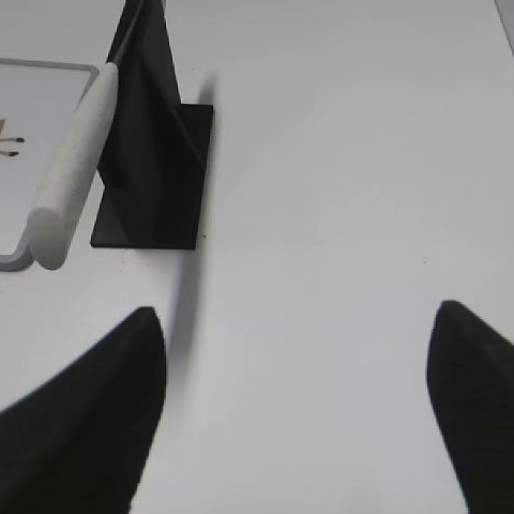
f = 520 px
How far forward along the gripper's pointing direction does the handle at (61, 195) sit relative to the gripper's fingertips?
13.5 centimeters

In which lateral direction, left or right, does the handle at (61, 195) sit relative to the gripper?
Left

